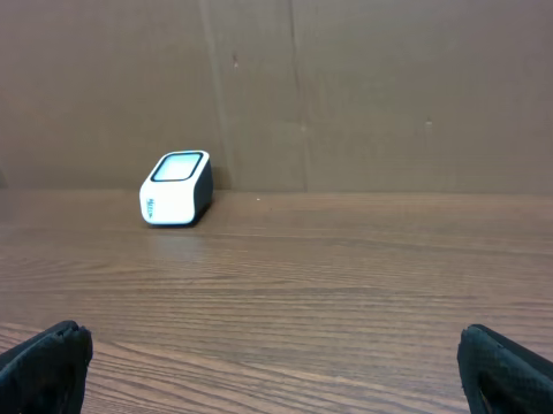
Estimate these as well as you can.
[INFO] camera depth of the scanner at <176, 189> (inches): 22
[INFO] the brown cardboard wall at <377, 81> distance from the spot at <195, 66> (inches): 12
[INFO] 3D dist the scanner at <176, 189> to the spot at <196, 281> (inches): 7
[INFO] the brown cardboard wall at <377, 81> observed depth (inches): 21
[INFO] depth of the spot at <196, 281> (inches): 18
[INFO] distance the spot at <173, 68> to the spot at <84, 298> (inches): 16
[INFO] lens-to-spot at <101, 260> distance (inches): 20
